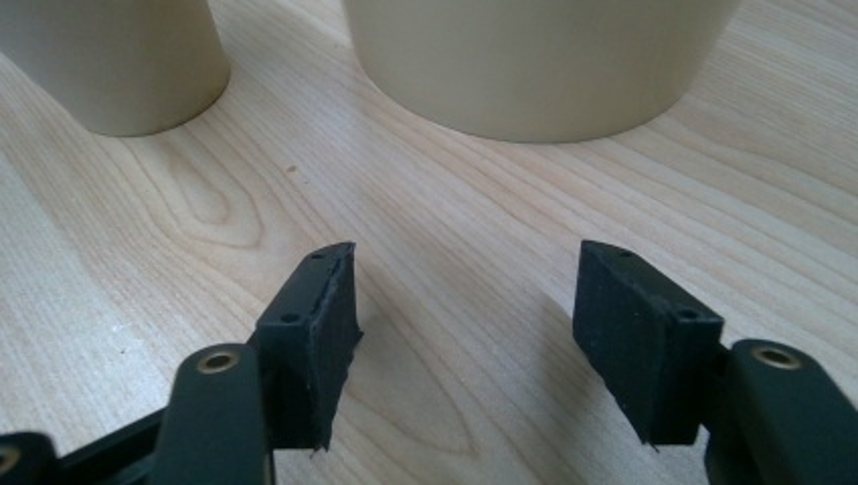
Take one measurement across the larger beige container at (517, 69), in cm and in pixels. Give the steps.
True span ~ 10.8 cm
Edges: (365, 70), (697, 70)
Apparent span = 697 - 365 = 332 px
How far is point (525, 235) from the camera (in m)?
0.122
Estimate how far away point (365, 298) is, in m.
0.112
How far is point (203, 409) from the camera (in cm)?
5.1
